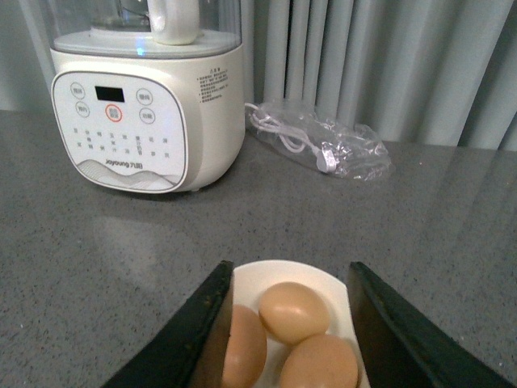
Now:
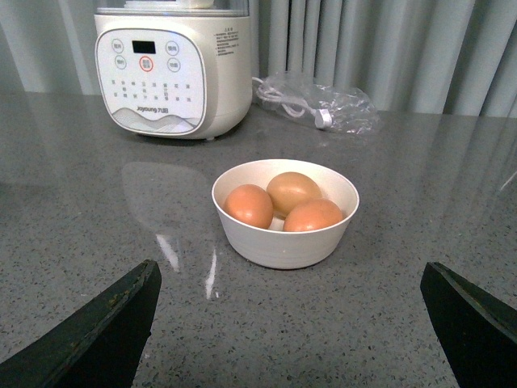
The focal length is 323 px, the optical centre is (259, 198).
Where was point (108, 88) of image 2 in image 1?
[70, 137]
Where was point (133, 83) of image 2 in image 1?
[99, 134]
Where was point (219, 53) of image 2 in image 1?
[203, 100]
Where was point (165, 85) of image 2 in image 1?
[137, 138]
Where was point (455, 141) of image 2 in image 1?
[476, 191]
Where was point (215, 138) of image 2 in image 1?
[200, 189]
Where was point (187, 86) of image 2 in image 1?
[165, 141]
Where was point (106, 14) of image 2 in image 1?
[64, 51]
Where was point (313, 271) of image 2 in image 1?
out of view
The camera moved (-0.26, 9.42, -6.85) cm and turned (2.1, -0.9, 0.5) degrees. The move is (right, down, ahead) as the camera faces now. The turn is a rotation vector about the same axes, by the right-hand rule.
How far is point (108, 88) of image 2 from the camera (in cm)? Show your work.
In image 1: (70, 137)
Lens distortion: small
With the camera's turn undone = (70, 137) rotated by (-2.1, 0.9, -0.5) degrees = (77, 151)
Parallax in y = 151 − 88 = 63 px
Pixels from centre = 151 − 198 = -47 px
Depth = (focal length × move down − pixels from centre × move ahead) / parallax = (323 × 9.42 − (-47) × (-6.85)) / 63 = (3042.66 − 321.95) / 63 = 2720.71 / 63 = 43.2 cm
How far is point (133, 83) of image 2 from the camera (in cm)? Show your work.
In image 1: (99, 134)
Lens distortion: small
With the camera's turn undone = (99, 134) rotated by (-2.1, 0.9, -0.5) degrees = (106, 148)
Parallax in y = 148 − 83 = 65 px
Pixels from centre = 148 − 198 = -50 px
Depth = (focal length × move down − pixels from centre × move ahead) / parallax = (323 × 9.42 − (-50) × (-6.85)) / 65 = (3042.66 − 342.5) / 65 = 2700.16 / 65 = 41.5 cm
